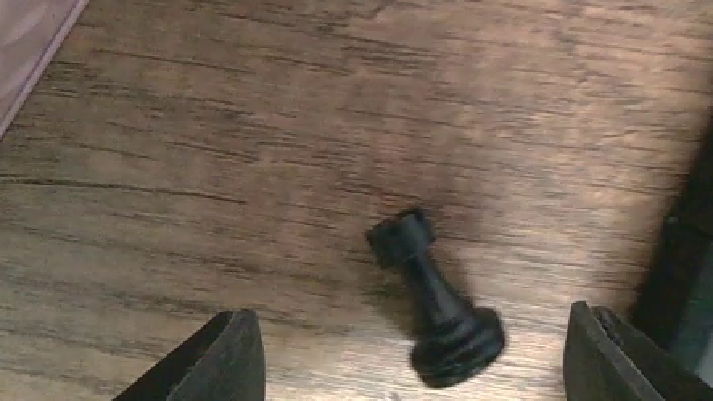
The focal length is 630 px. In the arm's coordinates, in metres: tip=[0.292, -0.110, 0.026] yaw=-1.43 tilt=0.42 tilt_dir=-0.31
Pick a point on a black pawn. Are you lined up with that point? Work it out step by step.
Black pawn: pixel (461, 340)
Spot straight below the gripper: (395, 301)
Offset right in the picture ≈ 0.011 m
Offset up in the picture ≈ -0.006 m
Picture right, in the arm's axes = (cos(yaw), sin(yaw)) = (cos(-1.43), sin(-1.43)) = (0.140, -0.990)
Picture up, in the arm's axes = (-sin(yaw), cos(yaw)) = (0.990, 0.140)
Move = offset right * picture right + offset up * picture up = 0.011 * (0.140, -0.990) + (-0.006) * (0.990, 0.140) = (-0.004, -0.012) m
Target = tip + move = (0.292, -0.110) + (-0.004, -0.012) = (0.288, -0.122) m
Length of the move = sqrt((-0.004)^2 + (-0.012)^2) = 0.013 m
Lined up (within 0.02 m)? 0.013 < 0.02, so yes
